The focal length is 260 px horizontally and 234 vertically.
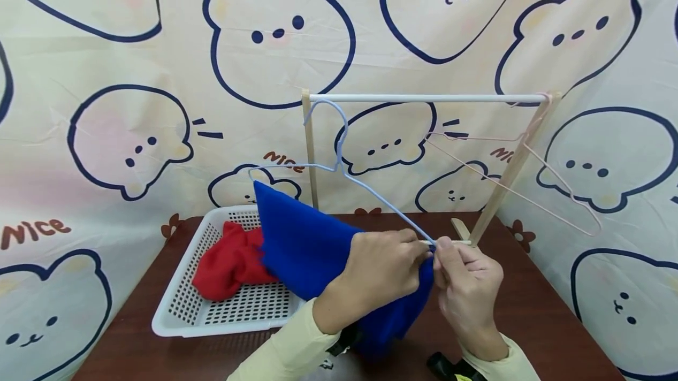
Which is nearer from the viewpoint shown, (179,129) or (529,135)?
(529,135)

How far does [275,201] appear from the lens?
45.3cm

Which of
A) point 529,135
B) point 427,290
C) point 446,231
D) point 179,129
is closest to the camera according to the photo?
point 427,290

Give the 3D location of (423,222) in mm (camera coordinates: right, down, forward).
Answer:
(268, 115, 809)

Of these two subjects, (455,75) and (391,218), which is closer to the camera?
(455,75)

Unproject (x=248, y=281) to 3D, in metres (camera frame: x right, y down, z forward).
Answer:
(-0.206, 0.230, 0.587)

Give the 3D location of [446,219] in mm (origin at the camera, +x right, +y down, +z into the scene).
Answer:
(348, 106, 822)

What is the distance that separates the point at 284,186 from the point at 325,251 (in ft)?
1.14

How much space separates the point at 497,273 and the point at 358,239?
0.16m

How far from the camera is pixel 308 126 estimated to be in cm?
44.4

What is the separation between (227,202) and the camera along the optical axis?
2.459 ft

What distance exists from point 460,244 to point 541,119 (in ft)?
1.14

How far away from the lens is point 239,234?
0.64 m

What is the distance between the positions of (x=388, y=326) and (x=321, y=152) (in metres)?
0.47

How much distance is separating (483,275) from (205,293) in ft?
1.76

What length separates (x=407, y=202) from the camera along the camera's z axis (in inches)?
30.92

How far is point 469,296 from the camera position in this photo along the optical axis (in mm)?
260

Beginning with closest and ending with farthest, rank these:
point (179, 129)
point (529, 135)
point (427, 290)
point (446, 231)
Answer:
1. point (427, 290)
2. point (529, 135)
3. point (179, 129)
4. point (446, 231)

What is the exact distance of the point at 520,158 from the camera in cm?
51.0

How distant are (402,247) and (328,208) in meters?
0.53

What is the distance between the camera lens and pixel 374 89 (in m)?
0.55

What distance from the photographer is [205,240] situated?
0.62 m

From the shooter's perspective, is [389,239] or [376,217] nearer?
[389,239]
